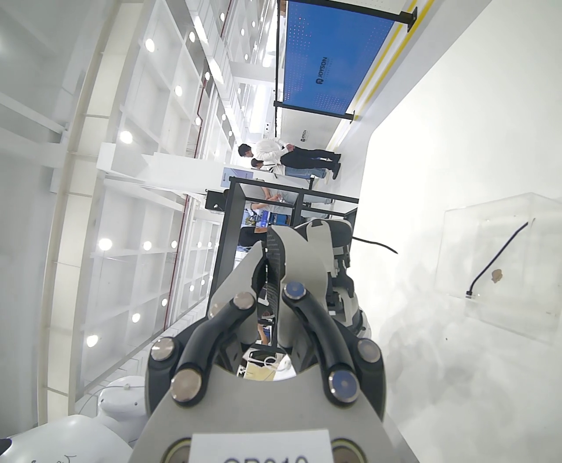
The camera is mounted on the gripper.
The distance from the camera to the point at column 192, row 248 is 23.4 feet.
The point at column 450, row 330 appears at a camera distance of 0.9 feet.
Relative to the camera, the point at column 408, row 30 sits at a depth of 6.6 feet.
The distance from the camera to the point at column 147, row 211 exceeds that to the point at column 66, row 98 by 5.8 feet.
